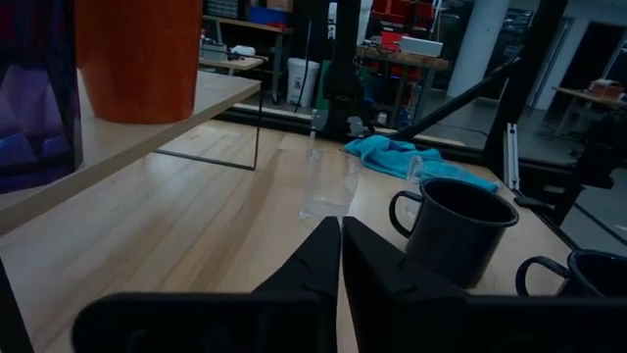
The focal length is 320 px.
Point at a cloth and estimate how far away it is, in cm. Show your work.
Pixel: (386, 155)
Edges: (346, 145), (499, 184)
Size in pixels = √((499 - 346)² + (184 - 145)²) = 158 px
True size ≈ 32.9 cm
Depth = focal length × true size / size in pixels = 320 × 32.9 / 158 = 66.6 cm
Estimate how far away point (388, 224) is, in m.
0.448
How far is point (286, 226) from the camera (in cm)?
40.6
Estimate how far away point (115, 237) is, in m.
0.335
